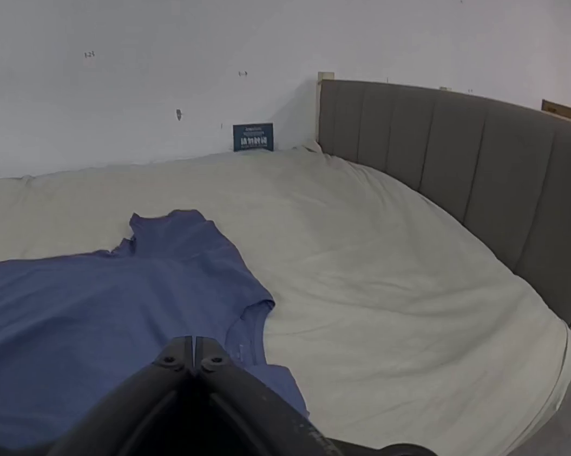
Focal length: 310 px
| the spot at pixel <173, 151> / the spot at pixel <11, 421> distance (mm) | 1121 |
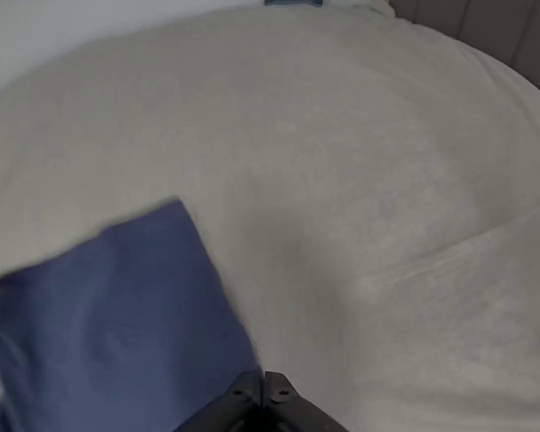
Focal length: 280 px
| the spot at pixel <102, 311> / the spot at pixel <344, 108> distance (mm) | 263 |
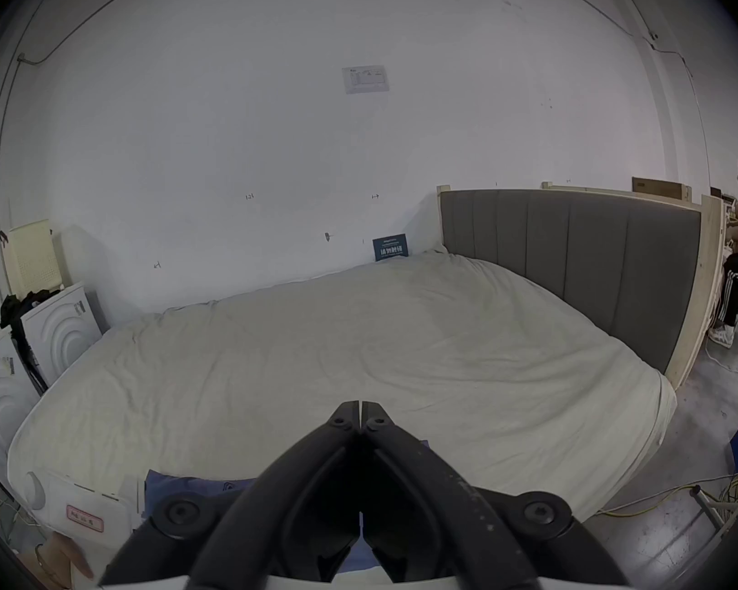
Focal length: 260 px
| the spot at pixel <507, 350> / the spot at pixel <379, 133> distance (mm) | 1142 |
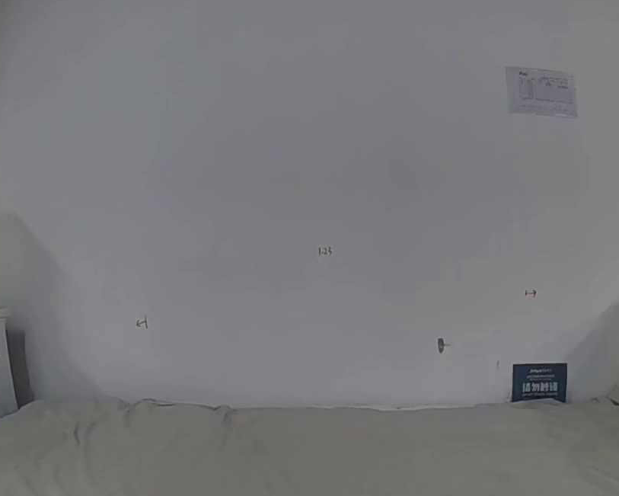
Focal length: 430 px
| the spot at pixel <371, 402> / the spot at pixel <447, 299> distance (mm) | 385 |
